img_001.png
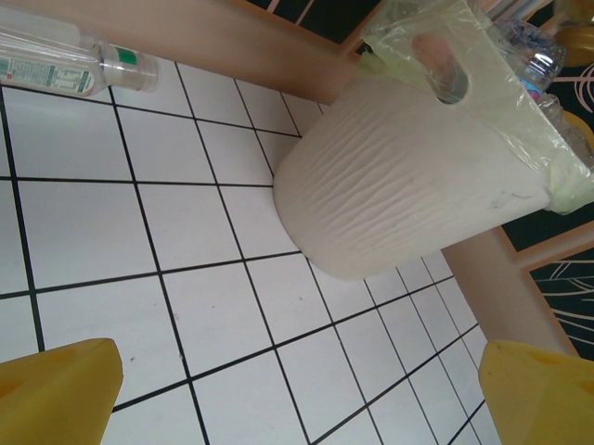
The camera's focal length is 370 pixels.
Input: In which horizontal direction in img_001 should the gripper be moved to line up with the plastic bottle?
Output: Left.
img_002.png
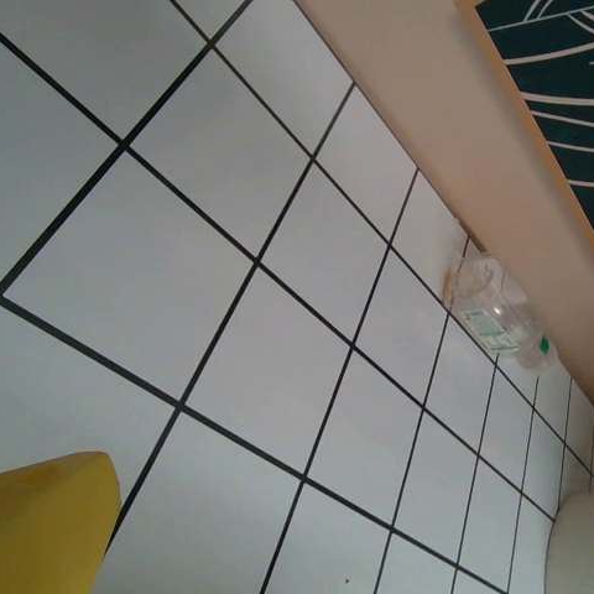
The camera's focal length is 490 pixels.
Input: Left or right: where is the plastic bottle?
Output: Right.
